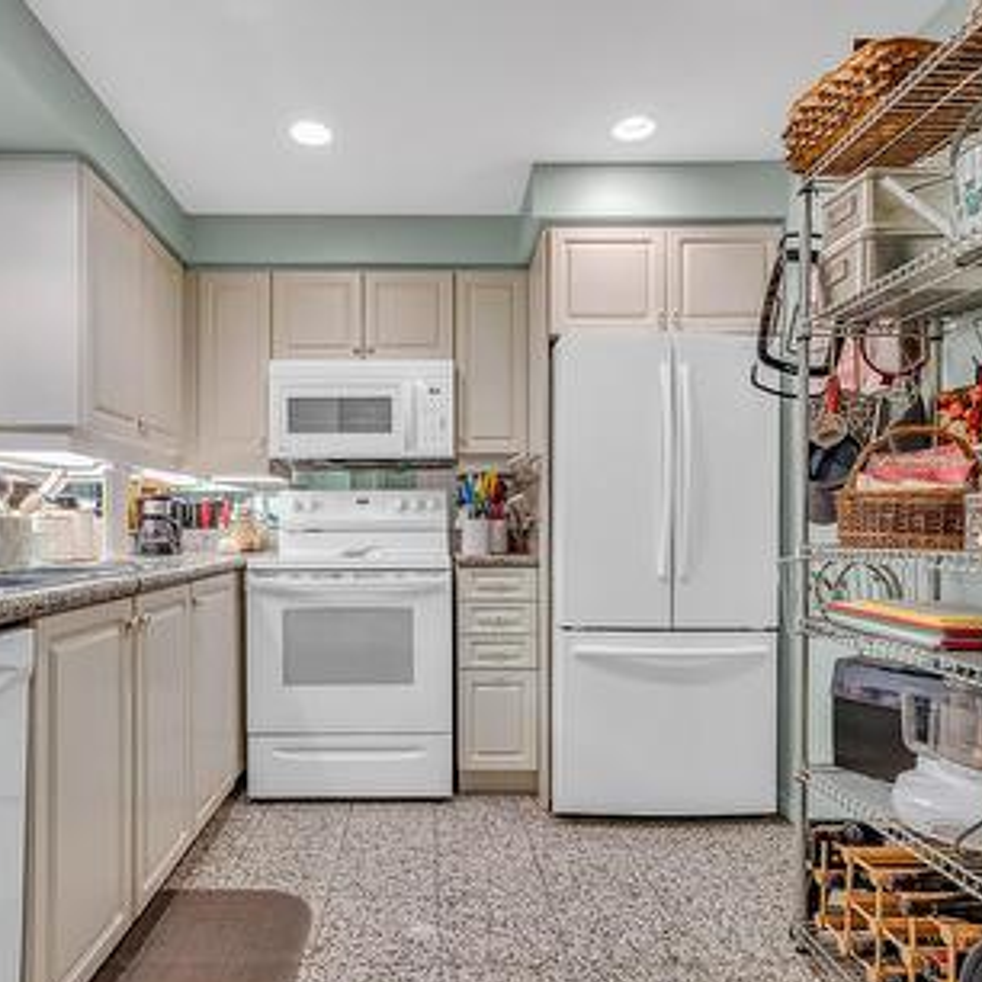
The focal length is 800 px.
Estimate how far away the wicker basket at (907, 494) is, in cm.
166.1
